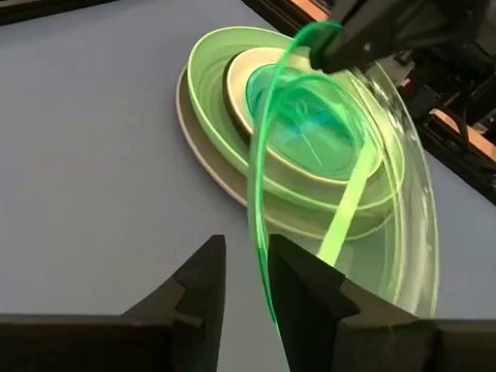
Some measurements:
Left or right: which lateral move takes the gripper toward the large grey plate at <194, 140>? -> left
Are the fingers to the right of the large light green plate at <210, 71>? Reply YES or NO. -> YES
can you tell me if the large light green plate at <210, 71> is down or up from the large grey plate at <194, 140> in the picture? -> up
